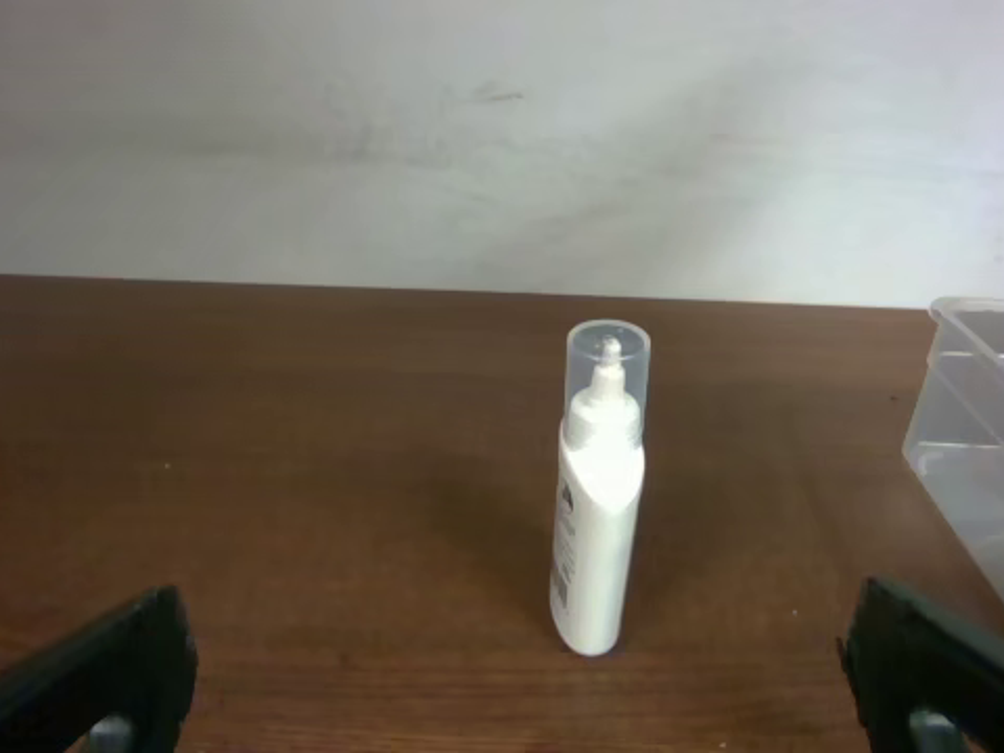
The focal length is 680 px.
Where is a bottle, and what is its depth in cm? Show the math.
Pixel: (601, 457)
Endpoints: (558, 486), (640, 490)
Size in the image = sqrt((640 - 558)^2 + (490 - 486)^2) = 82 px
Physical size ≈ 3.0 cm
Depth = focal length * physical size / size in the image = 680 * 3.0 / 82 = 24.9 cm
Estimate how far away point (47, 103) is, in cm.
55.1
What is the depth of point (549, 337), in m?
0.548
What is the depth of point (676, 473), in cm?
40.0
